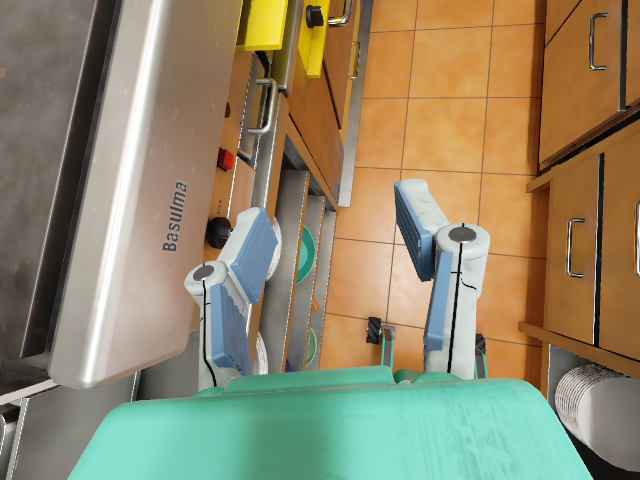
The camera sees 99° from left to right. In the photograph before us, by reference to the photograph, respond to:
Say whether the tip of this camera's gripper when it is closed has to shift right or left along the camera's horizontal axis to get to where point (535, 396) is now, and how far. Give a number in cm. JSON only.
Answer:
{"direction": "right", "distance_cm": 2.3}

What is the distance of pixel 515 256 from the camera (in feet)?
3.75

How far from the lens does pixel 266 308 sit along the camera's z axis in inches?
27.63

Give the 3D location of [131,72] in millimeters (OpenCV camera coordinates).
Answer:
(-126, -112, 184)

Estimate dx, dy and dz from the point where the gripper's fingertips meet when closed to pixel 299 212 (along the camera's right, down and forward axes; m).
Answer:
(-0.058, -0.065, 0.587)

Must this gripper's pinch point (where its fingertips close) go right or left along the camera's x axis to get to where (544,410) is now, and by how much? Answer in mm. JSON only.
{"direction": "right", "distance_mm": 23}

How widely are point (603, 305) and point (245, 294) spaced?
96.2cm

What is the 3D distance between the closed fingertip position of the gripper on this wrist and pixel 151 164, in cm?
14.5

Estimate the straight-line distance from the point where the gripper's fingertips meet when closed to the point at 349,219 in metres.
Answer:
1.18

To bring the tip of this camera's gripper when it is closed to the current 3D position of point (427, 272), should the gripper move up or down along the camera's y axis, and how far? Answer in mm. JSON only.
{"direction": "down", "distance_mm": 18}

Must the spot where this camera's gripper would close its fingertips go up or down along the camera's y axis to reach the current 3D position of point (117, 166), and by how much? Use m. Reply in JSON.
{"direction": "up", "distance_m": 0.041}

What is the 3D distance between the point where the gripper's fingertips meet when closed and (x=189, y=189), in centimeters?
15.9

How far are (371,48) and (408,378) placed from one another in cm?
147.1

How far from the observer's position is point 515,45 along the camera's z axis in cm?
123.7

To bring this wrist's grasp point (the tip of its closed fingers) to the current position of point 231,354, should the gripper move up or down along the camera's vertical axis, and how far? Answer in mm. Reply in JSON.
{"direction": "down", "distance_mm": 37}

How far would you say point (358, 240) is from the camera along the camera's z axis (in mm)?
1275

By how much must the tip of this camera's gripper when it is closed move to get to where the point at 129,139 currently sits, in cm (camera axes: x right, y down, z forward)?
(-12.9, -5.9, 5.3)

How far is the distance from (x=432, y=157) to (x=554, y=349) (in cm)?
85.4

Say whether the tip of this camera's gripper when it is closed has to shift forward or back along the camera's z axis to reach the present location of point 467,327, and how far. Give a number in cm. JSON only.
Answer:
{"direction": "back", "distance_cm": 5.9}

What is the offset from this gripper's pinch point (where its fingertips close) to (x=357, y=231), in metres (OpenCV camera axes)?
(0.169, -0.033, 1.154)
